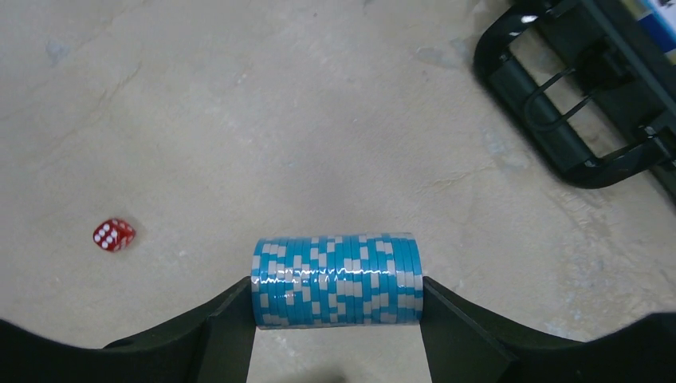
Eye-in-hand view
Which is closer to the camera if you compare the surface at (450,302) and the surface at (257,187)? Answer: surface at (450,302)
Guess how far the surface at (468,69) is from the lens. Report lengths in centimeters. Answer: 26.0
The surface at (246,51) is how far from the camera? Report lengths in centimeters. Answer: 25.6
What distance is the surface at (200,124) from the camera at? Report lengths in centimeters. Answer: 25.3
The surface at (49,108) is how far from the camera? Report lengths in centimeters. Answer: 25.1
Is the surface at (446,200) in excess of 10 centimetres from the lens? Answer: Yes
